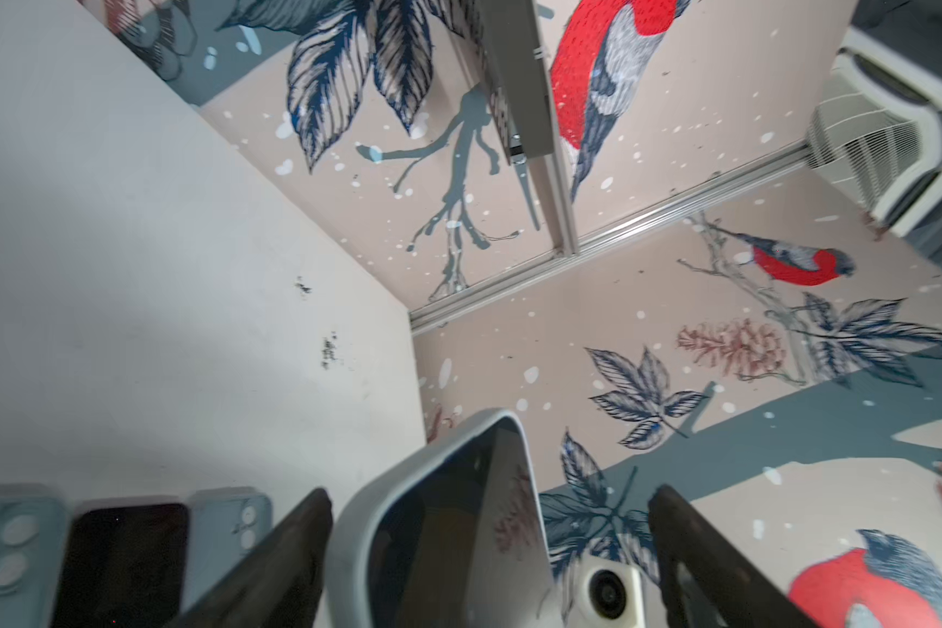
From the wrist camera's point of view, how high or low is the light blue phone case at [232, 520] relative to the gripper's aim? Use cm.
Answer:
21.2 down
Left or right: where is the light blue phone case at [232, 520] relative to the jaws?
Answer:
left
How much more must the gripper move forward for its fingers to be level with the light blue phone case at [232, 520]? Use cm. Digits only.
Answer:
13.9
